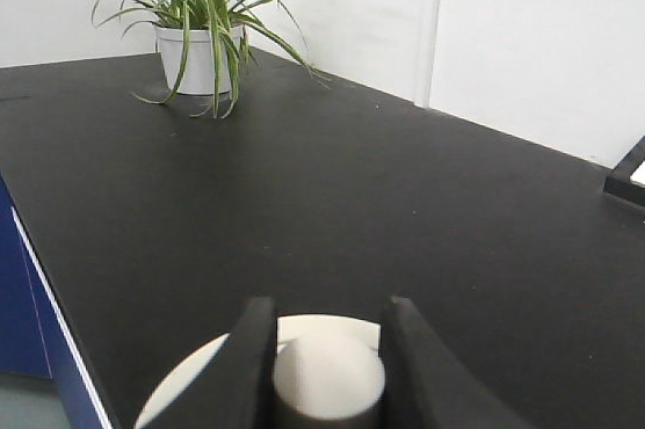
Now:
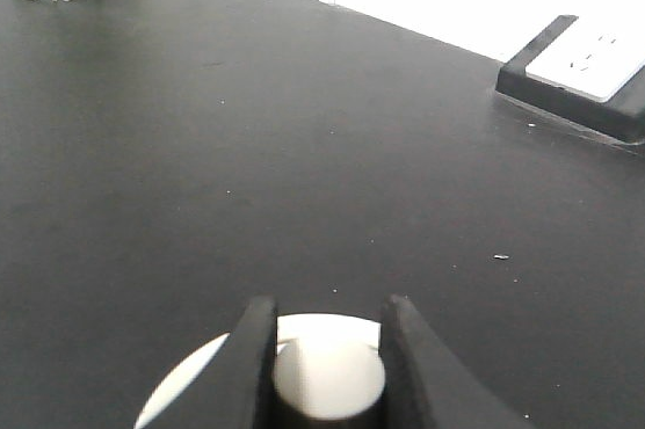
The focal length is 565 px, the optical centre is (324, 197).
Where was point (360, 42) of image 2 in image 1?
[474, 148]
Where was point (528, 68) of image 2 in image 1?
[632, 177]
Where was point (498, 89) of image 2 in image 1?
[606, 191]
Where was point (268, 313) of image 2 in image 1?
on the gripper
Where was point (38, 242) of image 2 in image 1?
hidden
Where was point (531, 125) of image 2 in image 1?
out of view
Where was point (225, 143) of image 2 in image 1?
[440, 249]
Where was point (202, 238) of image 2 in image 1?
[479, 325]
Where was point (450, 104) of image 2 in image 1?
[577, 206]
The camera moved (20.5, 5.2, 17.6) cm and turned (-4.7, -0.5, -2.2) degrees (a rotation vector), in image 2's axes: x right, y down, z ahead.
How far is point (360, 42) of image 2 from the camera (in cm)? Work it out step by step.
Match in image 1: (474, 148)
Lens distortion: small
Corrected for the turn = (474, 148) rotated by (4.7, 0.5, 2.2) degrees = (484, 107)
Disparity in x = 484 - 360 = 124 px
Pixels from centre = 484 - 324 = 160 px
Depth = (focal length · move right - pixels from centre · move ahead) / disparity = (565 · 20.5 - 160 · 17.6) / 124 = (11582.5 - 2816) / 124 = 8766.5 / 124 = 70.7 cm
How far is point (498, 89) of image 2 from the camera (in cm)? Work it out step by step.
Match in image 1: (606, 191)
Lens distortion: small
Corrected for the turn = (606, 191) rotated by (4.7, 0.5, 2.2) degrees = (614, 155)
Disparity in x = 614 - 498 = 116 px
Pixels from centre = 614 - 324 = 290 px
Depth = (focal length · move right - pixels from centre · move ahead) / disparity = (565 · 20.5 - 290 · 17.6) / 116 = (11582.5 - 5104) / 116 = 6478.5 / 116 = 55.8 cm
